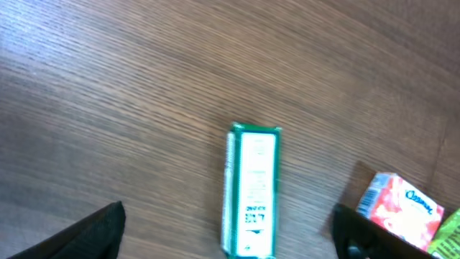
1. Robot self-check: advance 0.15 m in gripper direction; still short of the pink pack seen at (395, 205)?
Nope.
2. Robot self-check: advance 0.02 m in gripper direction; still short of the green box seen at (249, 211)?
Yep.
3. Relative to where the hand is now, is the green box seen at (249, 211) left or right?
right
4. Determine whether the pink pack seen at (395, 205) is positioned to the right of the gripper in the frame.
Yep.
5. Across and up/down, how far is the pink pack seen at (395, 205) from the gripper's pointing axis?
Right: 0.131 m, down: 0.058 m.
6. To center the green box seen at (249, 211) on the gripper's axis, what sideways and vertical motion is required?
Right: 0.013 m, down: 0.034 m.
